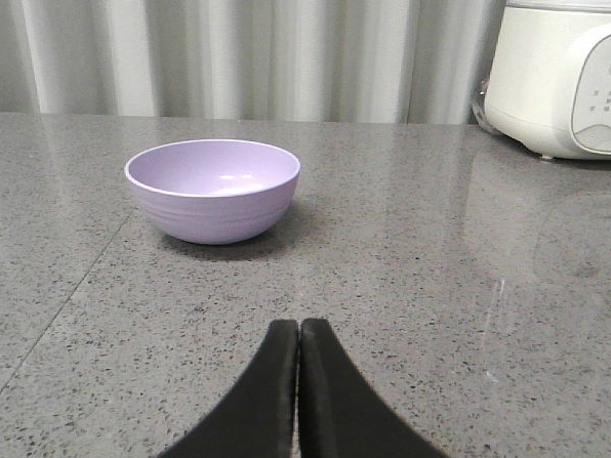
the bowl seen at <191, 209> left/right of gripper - Left
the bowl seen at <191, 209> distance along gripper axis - 0.224 m
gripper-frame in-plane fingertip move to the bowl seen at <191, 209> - Left by 0.072 m / down by 0.039 m
